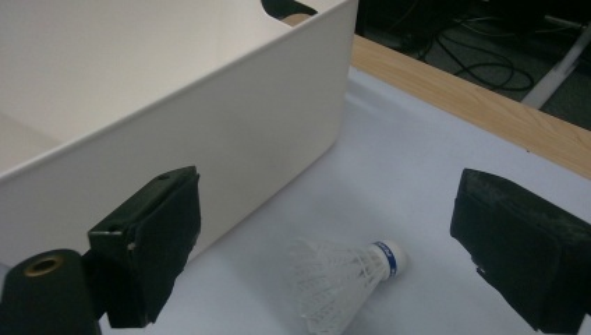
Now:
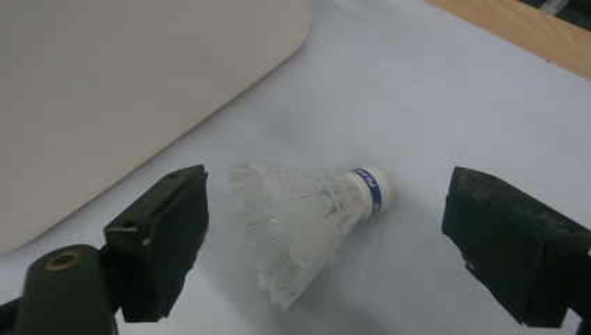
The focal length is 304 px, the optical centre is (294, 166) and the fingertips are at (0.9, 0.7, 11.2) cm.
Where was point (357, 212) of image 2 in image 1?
[379, 274]
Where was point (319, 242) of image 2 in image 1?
[353, 296]
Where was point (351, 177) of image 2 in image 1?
[374, 249]
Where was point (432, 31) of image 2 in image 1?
[433, 127]
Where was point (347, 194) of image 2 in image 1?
[371, 262]
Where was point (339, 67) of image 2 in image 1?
[362, 160]
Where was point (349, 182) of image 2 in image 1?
[372, 252]
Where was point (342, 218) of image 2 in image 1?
[368, 279]
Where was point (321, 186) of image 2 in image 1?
[352, 256]
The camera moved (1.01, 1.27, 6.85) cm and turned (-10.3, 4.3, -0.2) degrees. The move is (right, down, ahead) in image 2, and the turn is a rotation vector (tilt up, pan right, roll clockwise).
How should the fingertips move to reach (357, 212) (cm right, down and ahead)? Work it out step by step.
In image 1: (379, 274)
Lens distortion: small
Without the rotation = (379, 274) rotated by (10.3, -4.3, 0.2) degrees = (351, 214)
Disparity in x = 351 - 357 = -6 px, too small to triangulate
Estimated depth ≈ 14.3 cm
Right of the camera = (x - centre x) * depth / focal length = (357 - 294) * 14.3 / 304 = 3.0 cm
Down from the camera = (y - centre y) * depth / focal length = (212 - 166) * 14.3 / 304 = 2.2 cm
From the fingertips = (right, down, depth) - fingertips = (3.0, 2.2, 14.3) - (0.9, 0.7, 11.2) = (2.1, 1.5, 3.1) cm
Would the fingertips close on that exact spot? no
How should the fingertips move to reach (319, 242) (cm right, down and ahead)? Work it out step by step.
In image 1: (353, 296)
Lens distortion: small
Without the rotation = (353, 296) rotated by (10.3, -4.3, 0.2) degrees = (327, 234)
Disparity in x = 327 - 319 = 8 px, too small to triangulate
Estimated depth ≈ 12.0 cm
Right of the camera = (x - centre x) * depth / focal length = (319 - 294) * 12.0 / 304 = 1.0 cm
Down from the camera = (y - centre y) * depth / focal length = (242 - 166) * 12.0 / 304 = 3.0 cm
From the fingertips = (right, down, depth) - fingertips = (1.0, 3.0, 12.0) - (0.9, 0.7, 11.2) = (0.1, 2.3, 0.8) cm
Would the fingertips close on that exact spot? no
